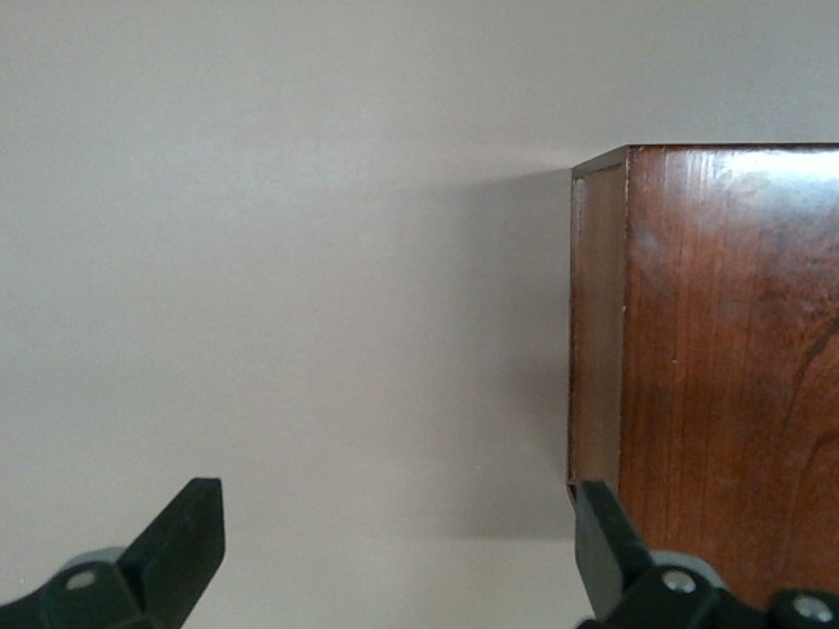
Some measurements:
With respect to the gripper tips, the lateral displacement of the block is 233 mm to the right.
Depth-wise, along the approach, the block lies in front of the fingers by 265 mm.
